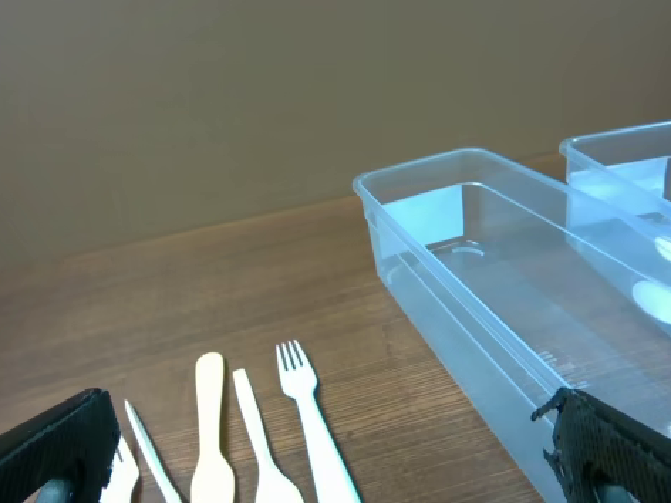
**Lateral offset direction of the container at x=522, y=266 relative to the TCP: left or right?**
Right

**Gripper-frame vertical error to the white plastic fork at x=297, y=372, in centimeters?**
Down: 17.0 centimeters

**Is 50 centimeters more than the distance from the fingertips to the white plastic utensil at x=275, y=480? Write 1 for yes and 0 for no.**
1

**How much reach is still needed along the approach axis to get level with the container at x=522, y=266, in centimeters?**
30.2 centimeters

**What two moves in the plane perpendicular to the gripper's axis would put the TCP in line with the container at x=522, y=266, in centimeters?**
Right: 16.9 centimeters and down: 12.8 centimeters

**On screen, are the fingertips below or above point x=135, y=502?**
Above

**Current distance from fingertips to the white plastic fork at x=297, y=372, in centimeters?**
26.9 centimeters

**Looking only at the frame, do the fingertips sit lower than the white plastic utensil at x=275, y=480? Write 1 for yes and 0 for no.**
0

